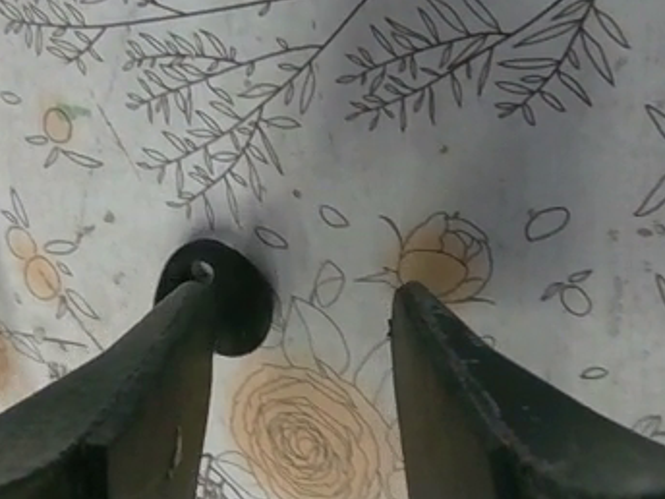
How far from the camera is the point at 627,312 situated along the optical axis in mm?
137

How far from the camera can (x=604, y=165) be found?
0.13 metres

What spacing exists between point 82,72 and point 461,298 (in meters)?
0.09

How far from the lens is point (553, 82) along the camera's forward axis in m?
0.13

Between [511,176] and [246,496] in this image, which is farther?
[246,496]

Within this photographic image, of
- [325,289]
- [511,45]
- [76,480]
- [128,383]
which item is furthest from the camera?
[325,289]

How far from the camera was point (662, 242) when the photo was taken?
130 millimetres

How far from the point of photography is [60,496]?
0.212ft

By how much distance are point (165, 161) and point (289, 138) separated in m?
0.03

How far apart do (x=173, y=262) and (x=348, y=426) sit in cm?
5.0

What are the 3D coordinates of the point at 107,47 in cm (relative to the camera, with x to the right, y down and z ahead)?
(-4.6, -4.1, 16.8)

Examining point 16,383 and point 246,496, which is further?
point 16,383

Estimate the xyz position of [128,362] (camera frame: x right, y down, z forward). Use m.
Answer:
(-0.026, 0.014, 0.105)

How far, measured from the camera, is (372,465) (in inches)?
6.92

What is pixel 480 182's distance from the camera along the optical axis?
0.462ft

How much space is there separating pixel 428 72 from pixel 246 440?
9.6 cm

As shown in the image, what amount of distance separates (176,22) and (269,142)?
2.9 centimetres

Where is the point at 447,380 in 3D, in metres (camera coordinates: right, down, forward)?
(0.013, 0.015, 0.099)

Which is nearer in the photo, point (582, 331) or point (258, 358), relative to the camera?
point (582, 331)

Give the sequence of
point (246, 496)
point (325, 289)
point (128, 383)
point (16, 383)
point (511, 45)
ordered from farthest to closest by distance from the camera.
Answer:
point (16, 383) → point (246, 496) → point (325, 289) → point (511, 45) → point (128, 383)

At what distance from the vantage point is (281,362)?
0.581 ft

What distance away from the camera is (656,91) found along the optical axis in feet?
0.40

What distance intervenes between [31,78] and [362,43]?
0.08m
